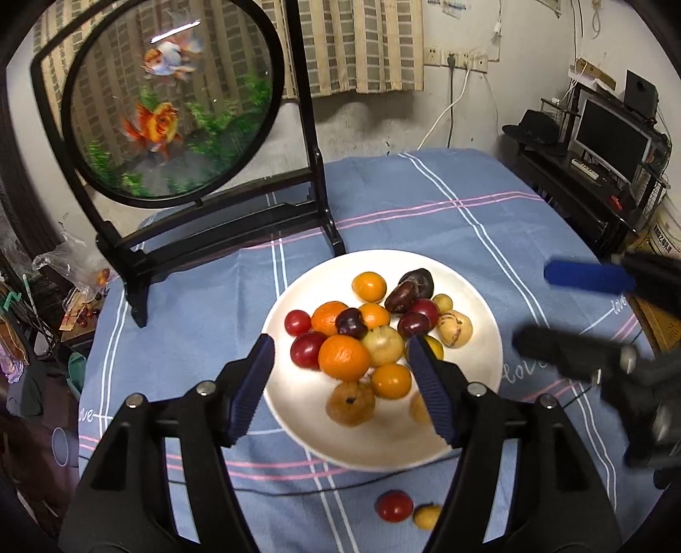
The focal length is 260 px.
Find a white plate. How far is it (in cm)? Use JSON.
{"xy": [391, 442], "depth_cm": 19.8}
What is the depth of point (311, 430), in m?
0.207
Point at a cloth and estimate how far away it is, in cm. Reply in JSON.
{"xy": [457, 208], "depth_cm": 39.6}
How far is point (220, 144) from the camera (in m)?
0.271
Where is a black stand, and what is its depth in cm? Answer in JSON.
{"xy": [138, 267], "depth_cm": 33.6}
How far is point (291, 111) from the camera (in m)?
0.810
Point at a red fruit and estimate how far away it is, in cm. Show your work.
Pixel: (296, 323)
Endpoints: (284, 323), (311, 323)
Span in pixels = 311 - 284 = 27 px
Real span ≈ 2.9 cm
Depth = focal length · real span / span in pixels = 260 · 2.9 / 27 = 27.9 cm
